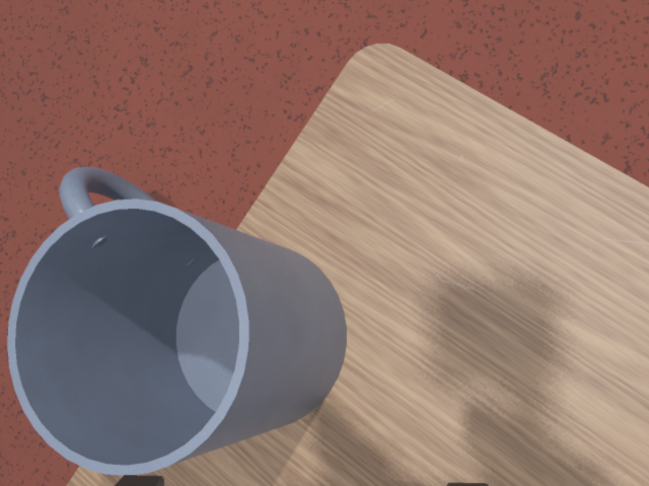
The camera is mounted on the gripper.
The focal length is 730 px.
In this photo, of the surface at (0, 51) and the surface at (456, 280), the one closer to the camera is the surface at (456, 280).
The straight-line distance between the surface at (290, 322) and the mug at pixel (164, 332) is 0.10 meters.
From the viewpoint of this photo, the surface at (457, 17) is 0.32 meters away.
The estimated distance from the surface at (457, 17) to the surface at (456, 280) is 0.12 meters.
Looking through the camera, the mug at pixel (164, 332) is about 0.33 meters away.
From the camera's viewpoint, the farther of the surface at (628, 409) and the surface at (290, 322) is the surface at (628, 409).
